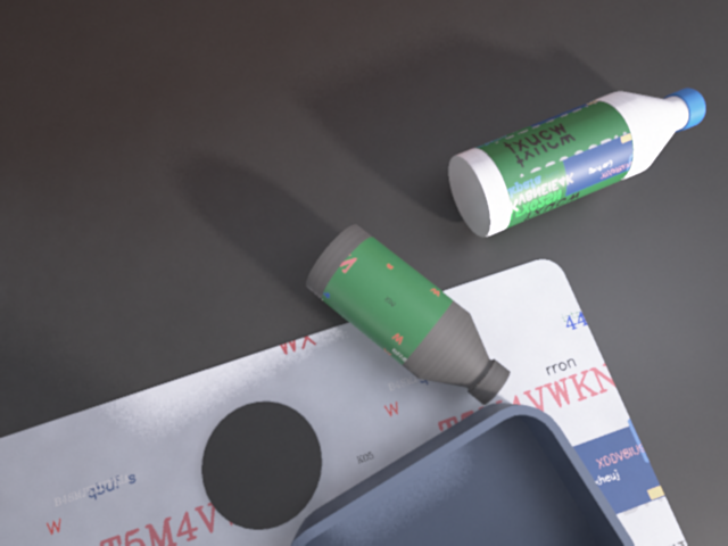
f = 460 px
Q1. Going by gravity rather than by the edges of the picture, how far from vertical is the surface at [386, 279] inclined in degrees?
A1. About 79°.

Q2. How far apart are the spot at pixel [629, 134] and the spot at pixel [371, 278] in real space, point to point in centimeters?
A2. About 21.1 centimetres.

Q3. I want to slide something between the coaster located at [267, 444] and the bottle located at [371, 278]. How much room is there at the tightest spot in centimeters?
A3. About 7.6 centimetres.

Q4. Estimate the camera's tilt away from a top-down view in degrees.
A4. About 14°.

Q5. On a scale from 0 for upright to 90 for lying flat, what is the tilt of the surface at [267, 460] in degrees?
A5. About 90°.

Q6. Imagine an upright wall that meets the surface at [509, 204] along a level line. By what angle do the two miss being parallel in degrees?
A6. About 45°.

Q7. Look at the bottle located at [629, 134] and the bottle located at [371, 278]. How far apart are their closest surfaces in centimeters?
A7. About 5.6 centimetres.

